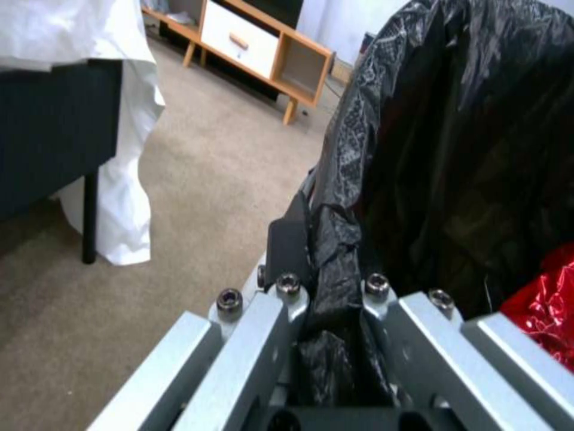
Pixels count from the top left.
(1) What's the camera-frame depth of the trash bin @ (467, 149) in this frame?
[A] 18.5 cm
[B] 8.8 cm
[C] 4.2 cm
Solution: [A]
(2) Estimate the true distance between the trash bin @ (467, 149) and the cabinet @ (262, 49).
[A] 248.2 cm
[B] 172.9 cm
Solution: [B]
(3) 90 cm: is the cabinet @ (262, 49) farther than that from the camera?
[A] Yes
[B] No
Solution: [A]
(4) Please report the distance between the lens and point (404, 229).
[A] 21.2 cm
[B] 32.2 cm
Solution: [A]
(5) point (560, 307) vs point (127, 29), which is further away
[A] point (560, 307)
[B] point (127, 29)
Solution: [B]
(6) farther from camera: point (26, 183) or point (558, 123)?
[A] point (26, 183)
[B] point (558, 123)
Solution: [A]
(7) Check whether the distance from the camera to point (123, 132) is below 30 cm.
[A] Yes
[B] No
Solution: [B]
